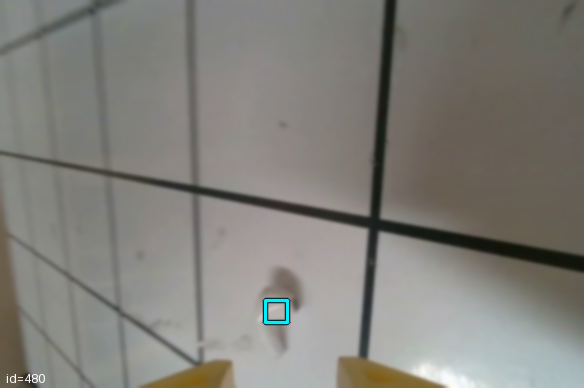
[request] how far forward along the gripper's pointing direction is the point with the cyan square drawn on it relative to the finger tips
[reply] 0.068 meters
